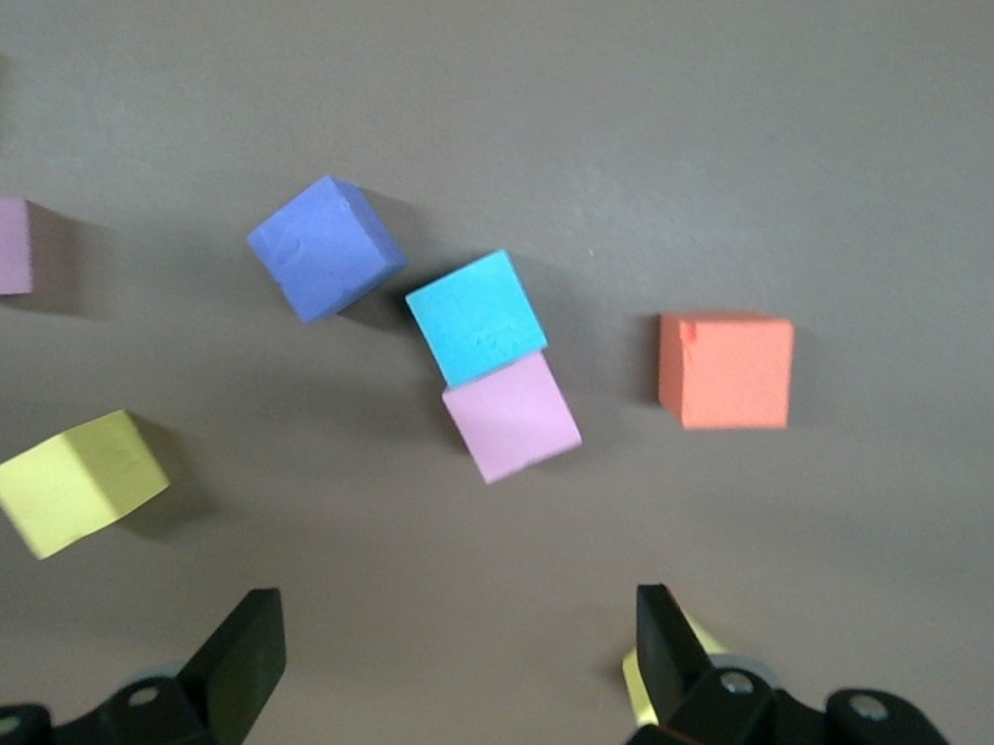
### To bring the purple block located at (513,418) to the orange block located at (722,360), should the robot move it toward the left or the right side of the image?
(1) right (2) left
1

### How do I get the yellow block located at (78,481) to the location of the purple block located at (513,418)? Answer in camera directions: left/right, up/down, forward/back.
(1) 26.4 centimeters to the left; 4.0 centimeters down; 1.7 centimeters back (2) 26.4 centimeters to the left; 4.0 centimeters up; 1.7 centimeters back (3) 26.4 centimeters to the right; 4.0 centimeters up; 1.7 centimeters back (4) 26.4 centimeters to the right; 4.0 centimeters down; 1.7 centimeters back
3

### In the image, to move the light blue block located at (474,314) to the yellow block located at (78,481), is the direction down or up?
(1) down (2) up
1

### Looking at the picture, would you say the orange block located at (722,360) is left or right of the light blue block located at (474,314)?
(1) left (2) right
2

